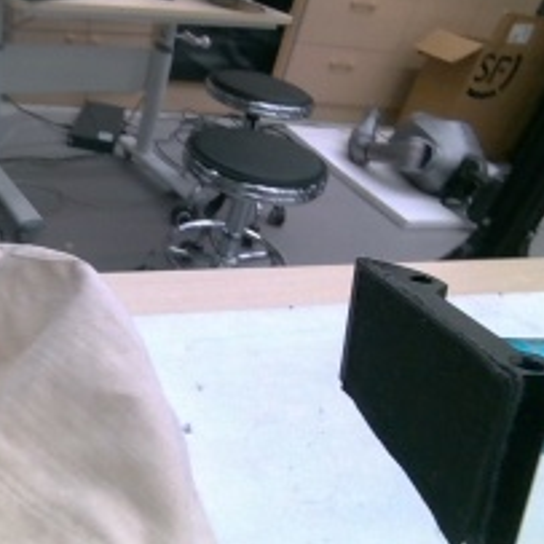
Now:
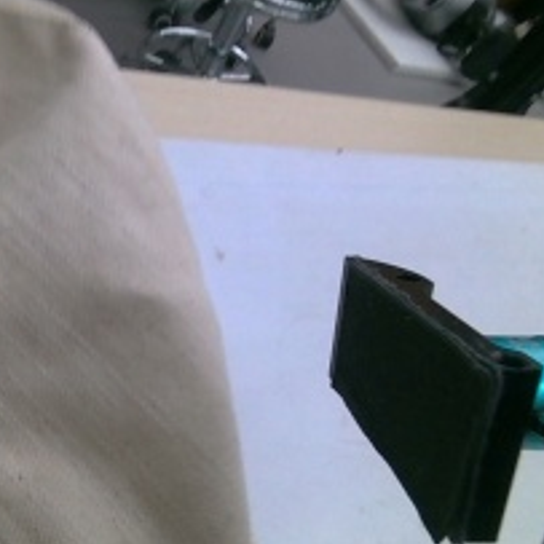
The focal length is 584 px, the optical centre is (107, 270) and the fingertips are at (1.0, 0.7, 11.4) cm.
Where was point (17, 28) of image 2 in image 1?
[49, 267]
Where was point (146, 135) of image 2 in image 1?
[120, 313]
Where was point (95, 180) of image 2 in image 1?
[94, 340]
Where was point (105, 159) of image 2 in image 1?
[98, 328]
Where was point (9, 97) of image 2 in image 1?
[47, 303]
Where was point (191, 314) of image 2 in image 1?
[149, 402]
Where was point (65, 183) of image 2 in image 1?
[79, 343]
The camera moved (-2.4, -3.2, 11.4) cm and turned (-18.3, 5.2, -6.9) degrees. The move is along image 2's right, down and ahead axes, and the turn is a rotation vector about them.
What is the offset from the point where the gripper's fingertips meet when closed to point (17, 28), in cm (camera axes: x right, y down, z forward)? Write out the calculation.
Match in image 1: (49, 267)
Lens distortion: small
Without the rotation = (49, 267) rotated by (18.3, -5.2, 6.9) degrees = (2, 61)
Parallax in y = 61 - 28 = 33 px
Pixels from centre = 61 - 270 = -209 px
Depth = (focal length * move down - pixels from centre * move ahead) / parallax = (584 * (-3.2) - (-209) * 11.4) / 33 = (-1868.8 - (-2382.6)) / 33 = 513.8 / 33 = 15.6 cm
Right of the camera = (x - centre x) * depth / focal length = (17 - 107) * 15.6 / 584 = -2.4 cm
Down from the camera = (y - centre y) * depth / focal length = (28 - 270) * 15.6 / 584 = -6.5 cm
From the fingertips = (right, down, depth) - fingertips = (-2.4, -6.5, 15.6) - (1.0, 0.7, 11.4) = (-3.4, -7.2, 4.2) cm
Is that point where the fingertips would close? no
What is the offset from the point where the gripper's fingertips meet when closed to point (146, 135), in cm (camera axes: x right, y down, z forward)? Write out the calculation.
Match in image 1: (120, 313)
Lens distortion: small
Without the rotation = (120, 313) rotated by (18.3, -5.2, 6.9) degrees = (72, 122)
Parallax in x = 72 - 146 = -74 px
Pixels from centre = 72 - 107 = -35 px
Depth = (focal length * move right - pixels from centre * move ahead) / parallax = (584 * (-2.4) - (-35) * 11.4) / (-74) = (-1401.6 - (-399)) / (-74) = -1002.6 / (-74) = 13.5 cm
Right of the camera = (x - centre x) * depth / focal length = (146 - 107) * 13.5 / 584 = 0.9 cm
Down from the camera = (y - centre y) * depth / focal length = (135 - 270) * 13.5 / 584 = -3.1 cm
From the fingertips = (right, down, depth) - fingertips = (0.9, -3.1, 13.5) - (1.0, 0.7, 11.4) = (-0.1, -3.8, 2.1) cm
Is that point where the fingertips would close? no
